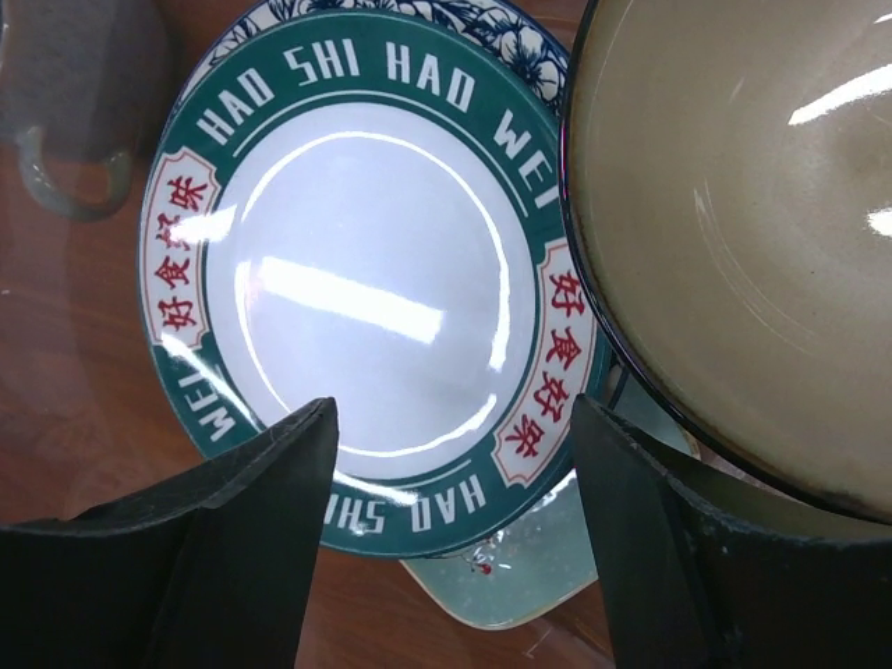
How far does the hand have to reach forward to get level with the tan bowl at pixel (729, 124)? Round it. 0.03 m.
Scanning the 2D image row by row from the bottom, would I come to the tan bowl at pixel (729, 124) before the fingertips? No.
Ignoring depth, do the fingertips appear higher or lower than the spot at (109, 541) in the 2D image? Higher.
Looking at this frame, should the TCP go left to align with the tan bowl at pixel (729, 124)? No.
